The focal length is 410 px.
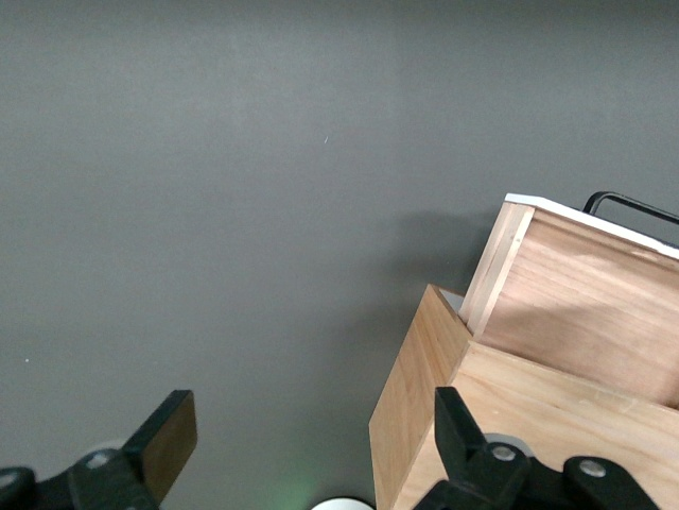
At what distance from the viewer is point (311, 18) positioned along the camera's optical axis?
20.84 inches

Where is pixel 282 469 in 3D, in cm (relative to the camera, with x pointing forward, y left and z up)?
(69.9, 10.3, -35.8)

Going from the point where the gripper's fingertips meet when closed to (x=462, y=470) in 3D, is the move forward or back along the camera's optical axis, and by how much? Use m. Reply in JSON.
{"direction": "back", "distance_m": 0.054}

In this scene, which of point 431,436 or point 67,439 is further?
point 67,439

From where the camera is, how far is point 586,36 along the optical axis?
532mm

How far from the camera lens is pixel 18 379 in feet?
2.170

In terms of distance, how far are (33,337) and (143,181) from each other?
31.7 cm

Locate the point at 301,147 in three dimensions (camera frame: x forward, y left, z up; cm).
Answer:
(56.9, 5.7, 15.5)

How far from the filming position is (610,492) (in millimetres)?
89

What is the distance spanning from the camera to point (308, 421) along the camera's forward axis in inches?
26.59

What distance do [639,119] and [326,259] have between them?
473 millimetres

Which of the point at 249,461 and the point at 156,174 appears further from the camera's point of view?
the point at 249,461

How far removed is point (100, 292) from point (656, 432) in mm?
739

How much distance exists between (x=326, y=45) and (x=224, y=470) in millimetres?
687

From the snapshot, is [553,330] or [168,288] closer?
[553,330]

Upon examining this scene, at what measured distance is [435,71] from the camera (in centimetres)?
54.4

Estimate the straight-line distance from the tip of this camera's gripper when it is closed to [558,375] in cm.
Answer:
34.5

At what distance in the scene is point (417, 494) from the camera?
453mm

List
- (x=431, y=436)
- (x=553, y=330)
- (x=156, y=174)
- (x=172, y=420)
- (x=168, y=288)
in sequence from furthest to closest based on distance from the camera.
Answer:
(x=168, y=288), (x=156, y=174), (x=553, y=330), (x=431, y=436), (x=172, y=420)

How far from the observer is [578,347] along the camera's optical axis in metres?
0.509

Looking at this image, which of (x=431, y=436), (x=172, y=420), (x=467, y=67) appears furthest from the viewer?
(x=467, y=67)

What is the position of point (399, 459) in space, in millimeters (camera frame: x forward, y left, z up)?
(484, -67, -236)

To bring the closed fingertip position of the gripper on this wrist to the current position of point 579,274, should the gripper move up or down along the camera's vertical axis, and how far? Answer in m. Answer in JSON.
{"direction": "up", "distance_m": 0.044}

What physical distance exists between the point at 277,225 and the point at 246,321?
0.158 meters

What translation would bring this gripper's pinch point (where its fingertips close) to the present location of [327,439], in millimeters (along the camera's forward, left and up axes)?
(519, 16, -237)

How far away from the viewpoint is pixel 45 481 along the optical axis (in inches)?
4.17

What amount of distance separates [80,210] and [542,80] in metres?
0.673
